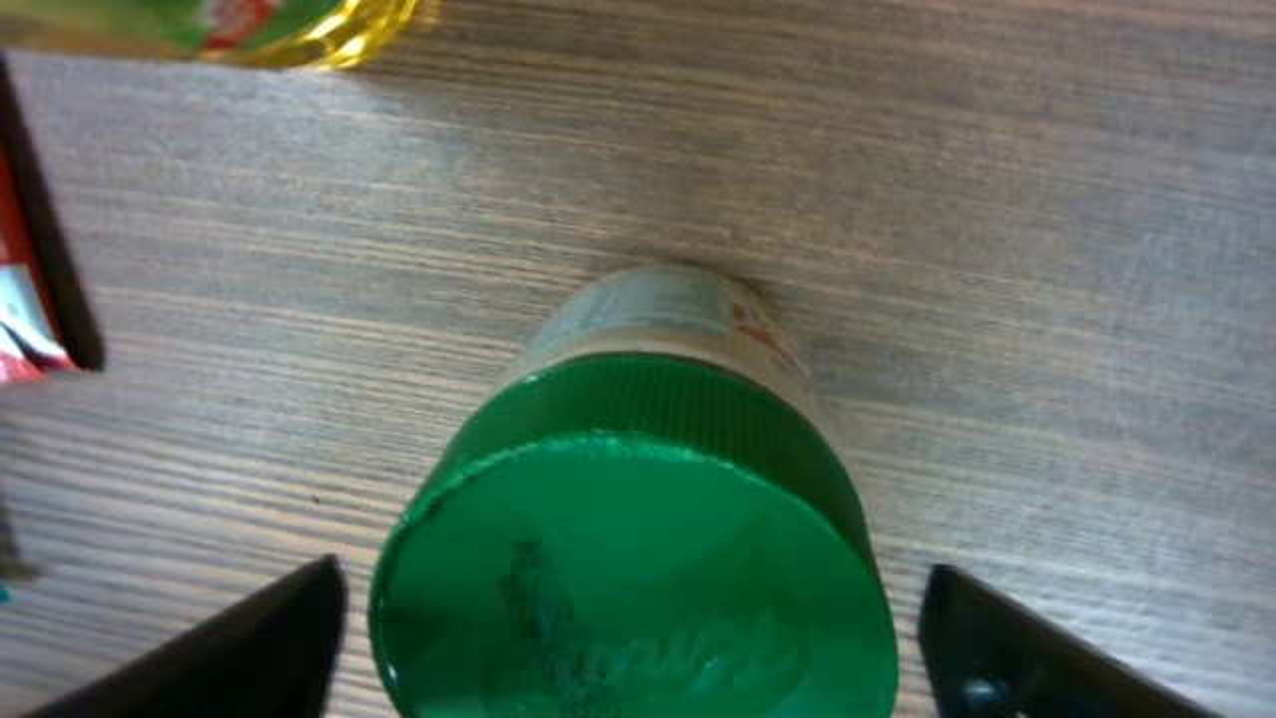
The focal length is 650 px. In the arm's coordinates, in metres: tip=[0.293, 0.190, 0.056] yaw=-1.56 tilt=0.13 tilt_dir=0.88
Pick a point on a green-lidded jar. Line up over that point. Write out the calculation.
Green-lidded jar: pixel (627, 577)
Spot straight below the gripper: (661, 407)
Gap right in the image ≈ 0.001 m
Gap up in the image ≈ 0.017 m (measured parallel to the ground, though from here the point appears below the landing spot)
Image right, in the arm's axes = (cos(yaw), sin(yaw)) = (cos(-1.56), sin(-1.56)) = (0.011, -1.000)
Image up, in the arm's axes = (-sin(yaw), cos(yaw)) = (1.000, 0.011)
Move = gap right × image right + gap up × image up = 0.001 × (0.011, -1.000) + 0.017 × (1.000, 0.011) = (0.017, -0.001) m
New position = tip + move = (0.293, 0.190) + (0.017, -0.001) = (0.310, 0.189) m
Distance to move = √(0.017² + (-0.001)²) = 0.017 m
Already lined up (within 0.02 m)? 0.017 < 0.02, so yes
